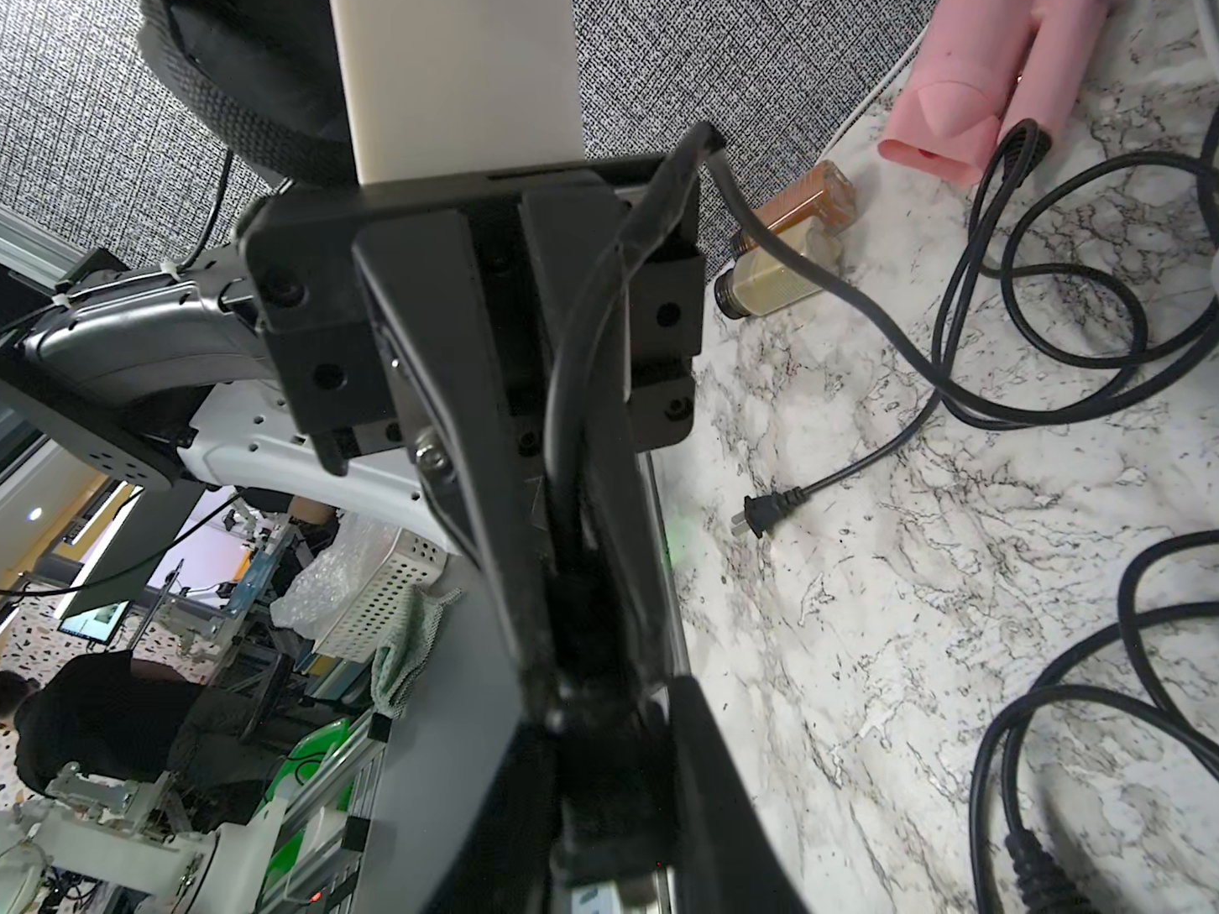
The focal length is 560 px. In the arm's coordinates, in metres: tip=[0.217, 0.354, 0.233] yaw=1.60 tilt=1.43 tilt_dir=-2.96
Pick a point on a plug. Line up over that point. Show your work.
Plug: pixel (773, 506)
Going straight down, the gripper lands: below the picture
Gap right in the picture ~ -0.080 m
Gap up in the picture ~ 0.218 m
Picture right, in the arm's axes = (cos(yaw), sin(yaw)) = (cos(1.60), sin(1.60)) = (-0.029, 1.000)
Picture up, in the arm's axes = (-sin(yaw), cos(yaw)) = (-1.000, -0.029)
Move = gap right * picture right + gap up * picture up = -0.080 * (-0.029, 1.000) + 0.218 * (-1.000, -0.029) = (-0.216, -0.086) m
Goal = tip + move = (0.217, 0.354) + (-0.216, -0.086) = (0.001, 0.268) m
Distance to move = sqrt((-0.216)**2 + (-0.086)**2) = 0.232 m
Already lined up (within 0.02 m)? 0.232 >= 0.02, so no
